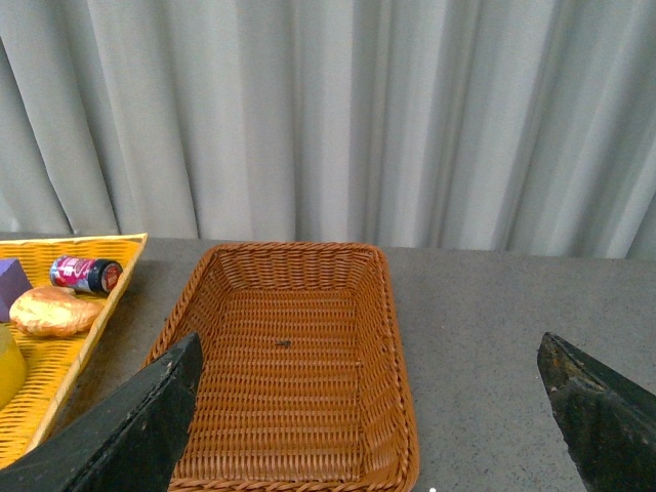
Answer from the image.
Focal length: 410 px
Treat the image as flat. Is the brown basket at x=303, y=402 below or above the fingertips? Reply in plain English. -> The brown basket at x=303, y=402 appears below the fingertips in the image.
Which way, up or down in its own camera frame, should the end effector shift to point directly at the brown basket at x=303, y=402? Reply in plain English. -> To point right at the brown basket, the image-frame shift for the gripper is down.
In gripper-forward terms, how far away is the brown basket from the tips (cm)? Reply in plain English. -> The along-axis distance from the fingertips to the brown basket works out to 19.9 cm.
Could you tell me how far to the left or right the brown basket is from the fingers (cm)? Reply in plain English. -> The horizontal offset in the image from the tool tip to the brown basket is 3.3 cm to the left.
